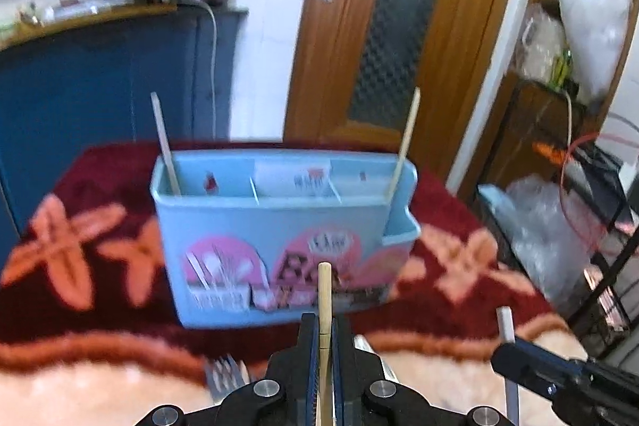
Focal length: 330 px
### Would a 6.7 cm slot accommodate the blue utensil box at pixel (254,221) widthwise? Reply YES or NO.
NO

### Depth reading at the red cloth at pixel (83,291)?
22.6 cm

### Find the distance between the blue utensil box at pixel (254,221) and the camera.
18.6 cm

